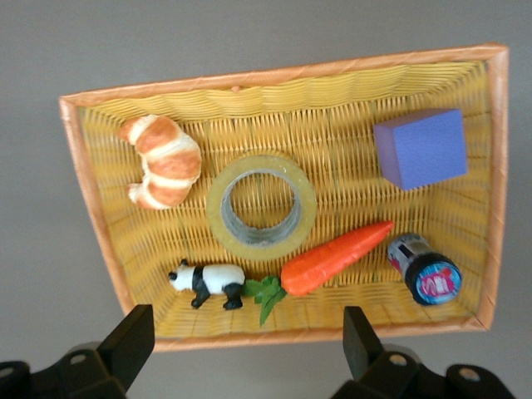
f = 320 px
**Question:** Which is wider in real life, the basket at [312, 114] or the tape?
**Answer:** the basket

**Question:** The croissant is the destination. Which way should the basket at [312, 114] be pushed: left or right?
**Answer:** left

**Question:** In the camera image, is the croissant up or down from the tape?
**Answer:** up

**Question:** Is the tape down or up from the basket at [312, 114], going by the image?
**Answer:** down

